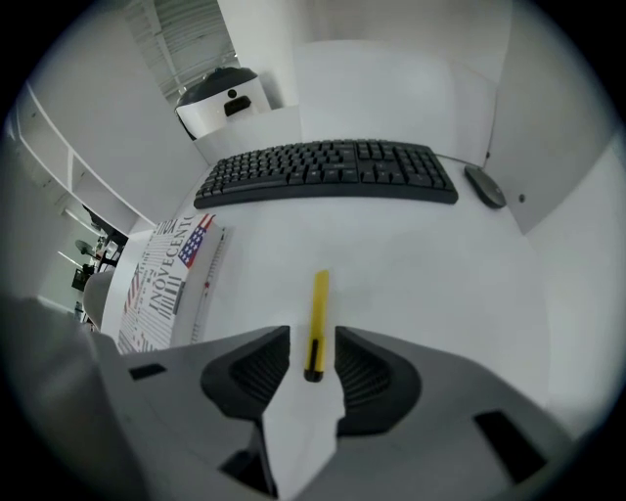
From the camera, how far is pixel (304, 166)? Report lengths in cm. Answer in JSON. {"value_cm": 19.3}
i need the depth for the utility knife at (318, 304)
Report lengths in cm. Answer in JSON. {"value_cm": 13.0}
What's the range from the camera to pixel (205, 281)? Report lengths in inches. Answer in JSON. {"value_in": 6.3}
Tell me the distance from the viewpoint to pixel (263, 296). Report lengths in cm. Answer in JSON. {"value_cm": 14.7}
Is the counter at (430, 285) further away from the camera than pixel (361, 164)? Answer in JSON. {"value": false}
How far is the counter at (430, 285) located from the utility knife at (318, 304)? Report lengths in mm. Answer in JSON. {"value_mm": 113}
